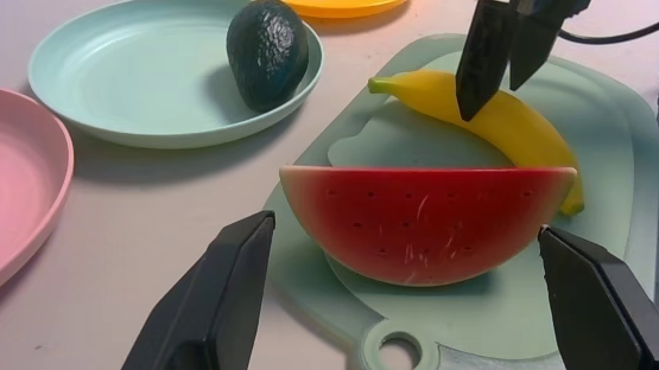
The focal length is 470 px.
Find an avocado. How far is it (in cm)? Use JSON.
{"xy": [266, 42], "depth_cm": 32.5}
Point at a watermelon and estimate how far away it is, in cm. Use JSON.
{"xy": [406, 227], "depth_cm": 21.3}
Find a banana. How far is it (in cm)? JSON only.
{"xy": [506, 122], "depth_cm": 31.4}
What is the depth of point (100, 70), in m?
0.353
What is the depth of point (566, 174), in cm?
20.9
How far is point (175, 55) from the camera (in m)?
0.376
